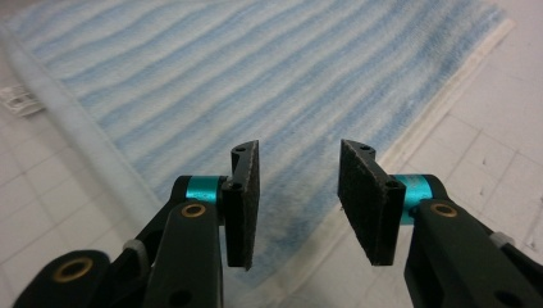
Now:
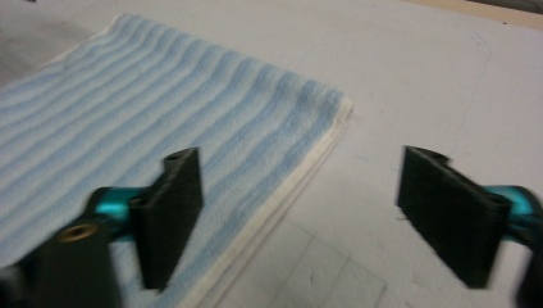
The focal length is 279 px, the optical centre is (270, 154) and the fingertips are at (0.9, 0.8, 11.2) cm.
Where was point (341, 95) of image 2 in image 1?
[503, 13]
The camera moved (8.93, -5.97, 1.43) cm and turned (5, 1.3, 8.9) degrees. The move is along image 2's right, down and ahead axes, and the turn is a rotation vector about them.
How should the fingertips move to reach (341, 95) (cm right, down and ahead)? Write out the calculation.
Same point in image 1: (503, 13)
Lens distortion: small
With the camera's turn undone = (503, 13) rotated by (-5, -1.3, -8.9) degrees = (462, 13)
Disparity in x = 462 - 341 = 121 px
Pixels from centre = 462 - 270 = 192 px
Depth = (focal length × move right - pixels from centre × move ahead) / disparity = (279 × 8.93 - 192 × 1.43) / 121 = (2491.47 - 274.56) / 121 = 2216.91 / 121 = 18.3 cm
Right of the camera = (x - centre x) × depth / focal length = (341 - 270) × 18.3 / 279 = 4.7 cm
Down from the camera = (y - centre y) × depth / focal length = (95 - 154) × 18.3 / 279 = -3.9 cm
From the fingertips = (right, down, depth) - fingertips = (4.7, -3.9, 18.3) - (0.9, 0.8, 11.2) = (3.8, -4.7, 7.1) cm
If I closed now, would that point be between the fingertips? no
